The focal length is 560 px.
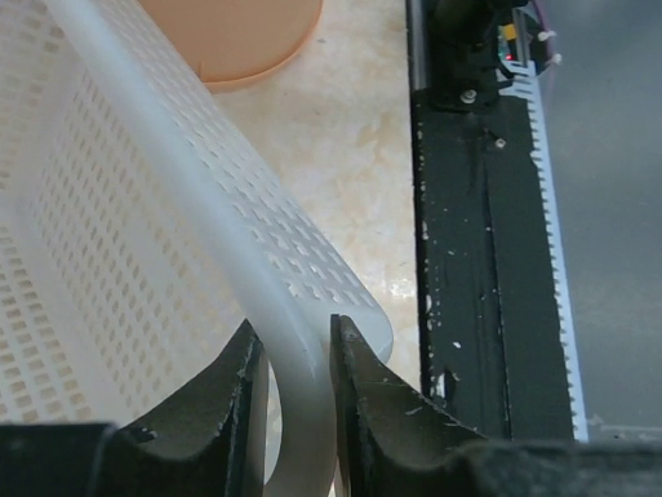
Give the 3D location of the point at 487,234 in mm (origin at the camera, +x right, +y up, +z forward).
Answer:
(133, 12, 488)

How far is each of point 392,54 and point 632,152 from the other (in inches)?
10.02

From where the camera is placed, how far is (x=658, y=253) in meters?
0.52

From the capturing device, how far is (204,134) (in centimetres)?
16.0

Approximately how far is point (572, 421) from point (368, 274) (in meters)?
0.20

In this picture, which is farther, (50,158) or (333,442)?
(50,158)

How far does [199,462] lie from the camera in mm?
59

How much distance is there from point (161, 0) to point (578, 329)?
16.30 inches

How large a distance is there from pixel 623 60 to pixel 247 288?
2.036 ft

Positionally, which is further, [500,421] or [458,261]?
[458,261]

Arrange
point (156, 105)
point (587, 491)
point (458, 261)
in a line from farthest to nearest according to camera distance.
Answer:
point (458, 261)
point (156, 105)
point (587, 491)

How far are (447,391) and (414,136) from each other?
22.9 centimetres

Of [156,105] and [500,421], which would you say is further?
[500,421]

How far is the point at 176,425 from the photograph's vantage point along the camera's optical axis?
76mm

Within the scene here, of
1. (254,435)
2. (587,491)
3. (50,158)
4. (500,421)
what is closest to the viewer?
(587,491)

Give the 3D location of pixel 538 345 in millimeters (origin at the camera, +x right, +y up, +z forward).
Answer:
(167, -78, 458)

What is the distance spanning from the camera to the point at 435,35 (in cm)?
54.7

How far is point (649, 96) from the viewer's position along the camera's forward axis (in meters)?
0.60

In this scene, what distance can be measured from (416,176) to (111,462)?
476 mm

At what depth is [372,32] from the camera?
546 millimetres

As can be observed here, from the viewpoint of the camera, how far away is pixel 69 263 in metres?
0.31

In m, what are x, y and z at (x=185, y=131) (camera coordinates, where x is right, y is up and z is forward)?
(-0.039, 0.031, 0.146)

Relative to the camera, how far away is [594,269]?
19.67 inches
